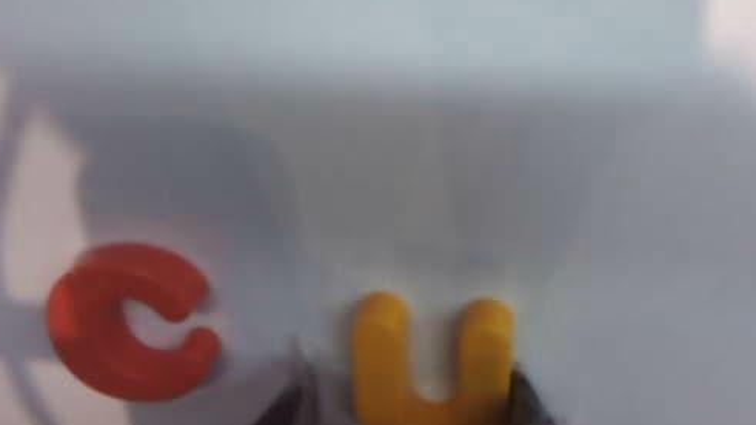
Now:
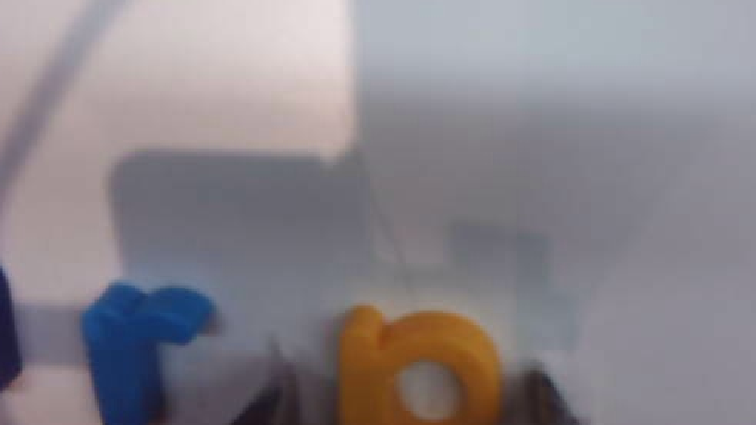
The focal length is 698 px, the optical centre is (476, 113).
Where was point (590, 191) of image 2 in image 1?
out of view
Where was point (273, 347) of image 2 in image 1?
moved
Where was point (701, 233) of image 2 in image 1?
out of view
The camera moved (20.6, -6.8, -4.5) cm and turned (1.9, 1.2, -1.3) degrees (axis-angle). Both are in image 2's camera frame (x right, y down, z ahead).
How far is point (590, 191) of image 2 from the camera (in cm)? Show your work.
Match in image 1: out of view, so can't triangulate
Depth ≈ 9.1 cm
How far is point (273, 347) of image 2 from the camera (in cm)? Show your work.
Match in image 1: it moved, so can't triangulate
Depth ≈ 10.2 cm
